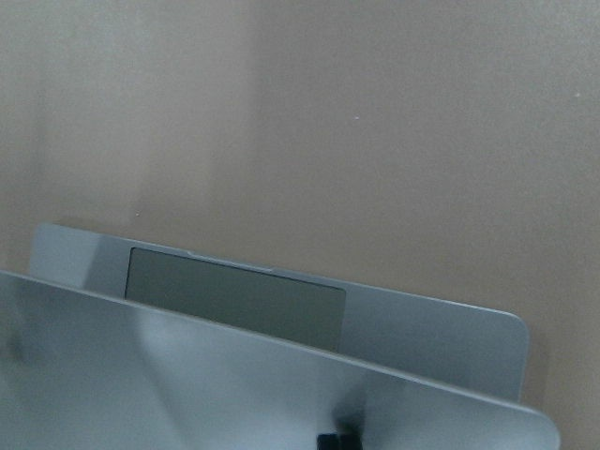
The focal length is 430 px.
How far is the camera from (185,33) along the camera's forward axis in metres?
0.265

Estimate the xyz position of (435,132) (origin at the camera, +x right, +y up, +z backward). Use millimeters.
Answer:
(66, 45, -215)

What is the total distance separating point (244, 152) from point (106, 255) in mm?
111

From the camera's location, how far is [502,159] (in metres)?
0.204

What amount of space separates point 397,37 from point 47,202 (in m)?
0.251

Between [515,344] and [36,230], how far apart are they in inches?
11.74

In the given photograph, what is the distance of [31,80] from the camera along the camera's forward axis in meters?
0.308

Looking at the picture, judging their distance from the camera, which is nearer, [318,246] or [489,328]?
[489,328]

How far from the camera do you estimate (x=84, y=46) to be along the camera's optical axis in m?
0.292

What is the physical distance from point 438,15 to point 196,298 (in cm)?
19.8

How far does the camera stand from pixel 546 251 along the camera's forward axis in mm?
197

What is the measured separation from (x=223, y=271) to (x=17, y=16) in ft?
0.827

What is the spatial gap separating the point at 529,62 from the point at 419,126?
0.056 metres

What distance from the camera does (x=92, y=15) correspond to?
29.0 centimetres

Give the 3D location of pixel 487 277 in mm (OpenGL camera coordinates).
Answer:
(88, -25, -205)

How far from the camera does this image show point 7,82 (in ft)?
1.037

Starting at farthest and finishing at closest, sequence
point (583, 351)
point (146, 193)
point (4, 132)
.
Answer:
point (4, 132), point (146, 193), point (583, 351)

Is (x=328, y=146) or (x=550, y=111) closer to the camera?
(x=550, y=111)

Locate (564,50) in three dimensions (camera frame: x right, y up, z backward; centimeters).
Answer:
(12.0, 7.9, -19.7)

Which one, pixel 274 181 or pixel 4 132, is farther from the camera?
pixel 4 132

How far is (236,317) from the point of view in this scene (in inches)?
9.45

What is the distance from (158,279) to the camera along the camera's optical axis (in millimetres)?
258

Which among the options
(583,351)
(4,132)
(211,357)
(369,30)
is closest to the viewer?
(211,357)
